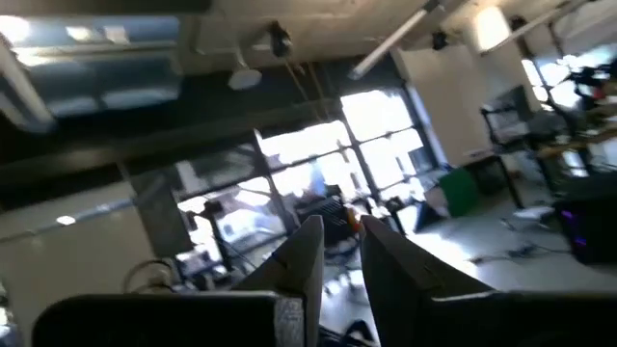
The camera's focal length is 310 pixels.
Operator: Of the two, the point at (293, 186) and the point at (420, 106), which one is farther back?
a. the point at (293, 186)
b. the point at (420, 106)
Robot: b
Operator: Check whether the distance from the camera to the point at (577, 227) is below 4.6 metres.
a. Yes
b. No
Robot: a
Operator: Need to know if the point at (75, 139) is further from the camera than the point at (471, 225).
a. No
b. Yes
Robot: a
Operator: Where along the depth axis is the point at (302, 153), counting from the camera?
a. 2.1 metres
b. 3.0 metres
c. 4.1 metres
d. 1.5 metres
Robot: c
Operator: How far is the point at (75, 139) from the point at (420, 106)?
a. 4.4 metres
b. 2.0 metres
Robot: a
